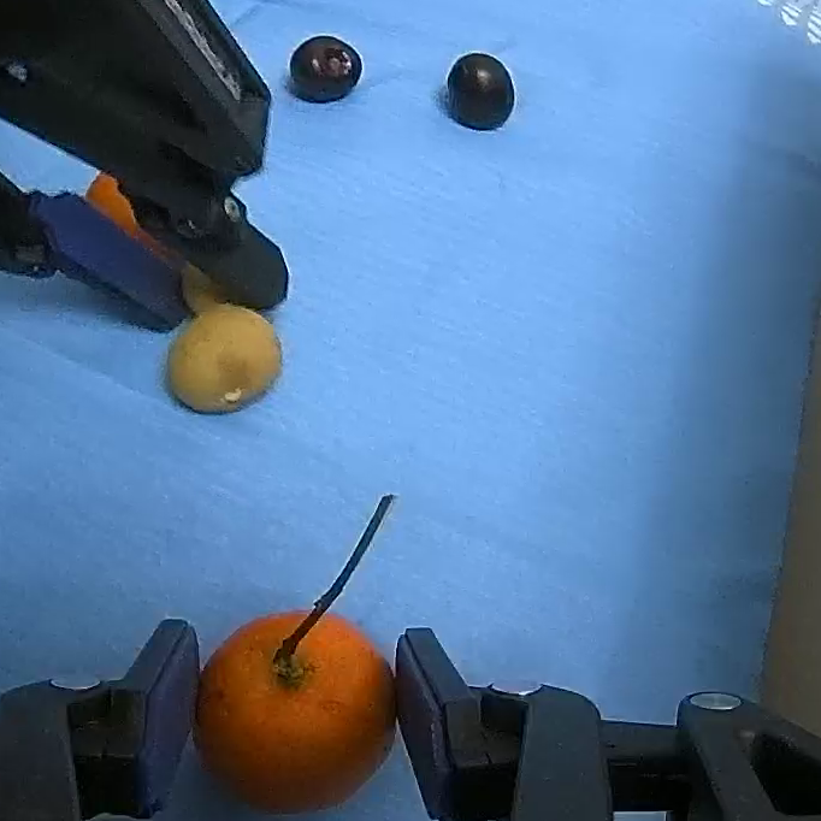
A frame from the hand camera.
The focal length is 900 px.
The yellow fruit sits 22.6 centimeters from the camera.
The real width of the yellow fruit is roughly 3.0 centimeters.
